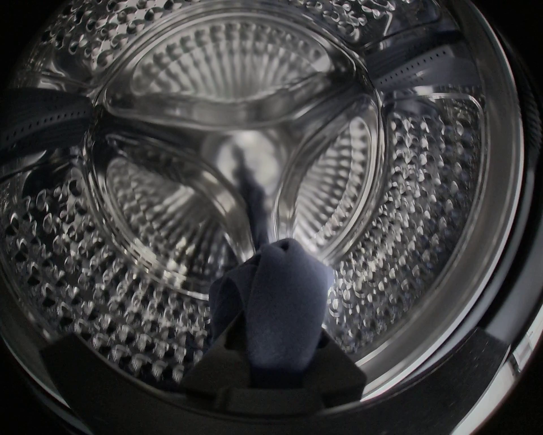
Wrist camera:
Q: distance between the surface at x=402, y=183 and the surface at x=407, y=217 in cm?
About 6.0 centimeters

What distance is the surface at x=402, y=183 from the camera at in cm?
About 19.9 centimeters

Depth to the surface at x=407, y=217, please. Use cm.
About 19.6 centimeters

